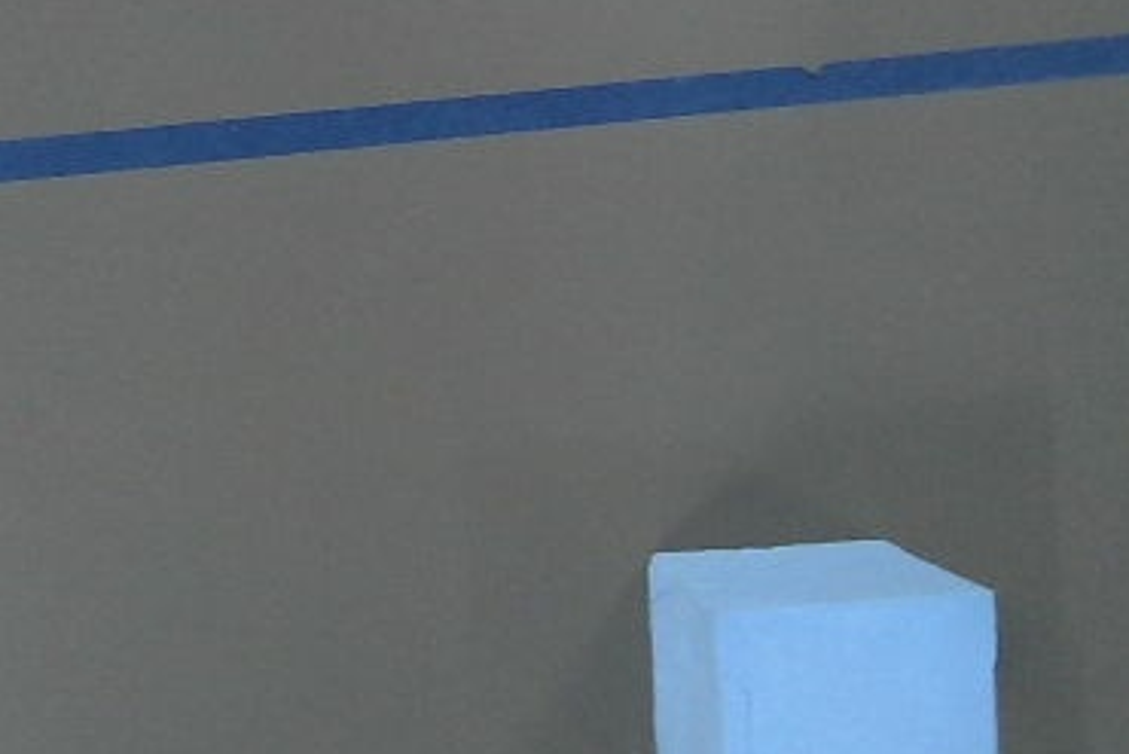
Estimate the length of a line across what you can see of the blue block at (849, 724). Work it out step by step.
Real span ~ 7.9 cm
Edges: (658, 736), (996, 715)
Span in the image = sqrt((996 - 658)**2 + (736 - 715)**2) = 339 px
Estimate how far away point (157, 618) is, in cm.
35.0
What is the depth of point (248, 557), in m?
0.35
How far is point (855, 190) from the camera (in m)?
0.36
